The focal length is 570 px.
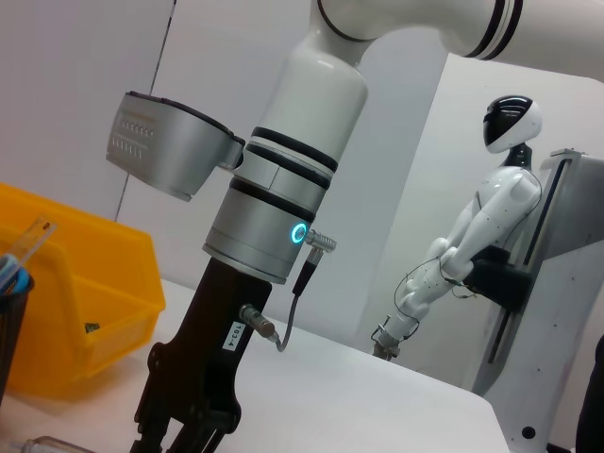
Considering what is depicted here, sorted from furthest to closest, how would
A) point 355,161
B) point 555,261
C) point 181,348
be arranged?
point 555,261, point 355,161, point 181,348

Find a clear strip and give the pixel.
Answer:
(27,242)

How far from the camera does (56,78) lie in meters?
0.70

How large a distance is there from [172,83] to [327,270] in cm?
36.4

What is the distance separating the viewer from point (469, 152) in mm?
2555

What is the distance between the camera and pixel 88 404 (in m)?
0.45

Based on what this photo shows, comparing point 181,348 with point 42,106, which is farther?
point 42,106

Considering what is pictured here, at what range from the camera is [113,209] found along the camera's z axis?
2.918 feet

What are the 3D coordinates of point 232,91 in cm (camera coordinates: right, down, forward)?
(-9.3, -20.3, 84.6)

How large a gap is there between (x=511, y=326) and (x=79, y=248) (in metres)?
1.80

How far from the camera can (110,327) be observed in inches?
17.64

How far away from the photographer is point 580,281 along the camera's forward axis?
191.1 cm

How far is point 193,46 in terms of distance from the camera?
2.803 ft

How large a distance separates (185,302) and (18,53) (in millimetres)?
364

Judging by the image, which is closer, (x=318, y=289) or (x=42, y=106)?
(x=42, y=106)

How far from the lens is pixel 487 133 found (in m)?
2.09

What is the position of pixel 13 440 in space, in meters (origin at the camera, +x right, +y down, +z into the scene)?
(-0.182, 0.137, 0.375)

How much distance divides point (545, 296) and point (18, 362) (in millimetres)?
1847
